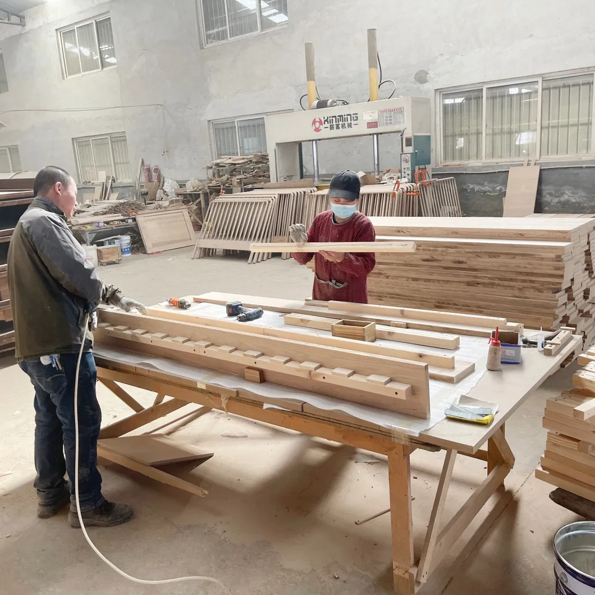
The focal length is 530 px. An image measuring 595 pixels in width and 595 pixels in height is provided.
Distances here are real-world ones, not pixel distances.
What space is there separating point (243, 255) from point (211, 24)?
5968 mm

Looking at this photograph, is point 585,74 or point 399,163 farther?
point 399,163

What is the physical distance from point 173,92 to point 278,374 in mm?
12403

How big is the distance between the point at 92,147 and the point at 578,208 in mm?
12919

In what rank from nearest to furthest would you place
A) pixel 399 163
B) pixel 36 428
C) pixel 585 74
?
pixel 36 428, pixel 585 74, pixel 399 163

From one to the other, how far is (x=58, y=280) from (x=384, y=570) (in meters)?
1.94

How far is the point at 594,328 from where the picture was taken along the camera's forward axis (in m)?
4.45

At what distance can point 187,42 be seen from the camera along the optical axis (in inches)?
491

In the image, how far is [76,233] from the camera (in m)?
10.6

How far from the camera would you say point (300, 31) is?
10.5m

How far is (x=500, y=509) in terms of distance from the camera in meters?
2.62

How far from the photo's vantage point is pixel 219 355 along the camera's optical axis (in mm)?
2346

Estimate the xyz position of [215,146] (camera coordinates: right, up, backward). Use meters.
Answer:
(-1.95, 3.61, -12.66)

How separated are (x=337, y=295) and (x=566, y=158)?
635 cm

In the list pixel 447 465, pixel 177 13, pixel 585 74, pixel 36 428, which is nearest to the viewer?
pixel 447 465

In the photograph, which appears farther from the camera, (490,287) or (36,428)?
(490,287)

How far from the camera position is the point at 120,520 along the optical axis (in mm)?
2656

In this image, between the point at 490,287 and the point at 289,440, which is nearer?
the point at 289,440

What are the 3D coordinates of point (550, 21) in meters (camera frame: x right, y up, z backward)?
(3.65, 3.99, -7.66)

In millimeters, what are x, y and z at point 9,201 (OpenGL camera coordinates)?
(-2703, 903, -4973)

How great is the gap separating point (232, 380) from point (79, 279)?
837 millimetres

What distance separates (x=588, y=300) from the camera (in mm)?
4297

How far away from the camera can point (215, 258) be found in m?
9.95
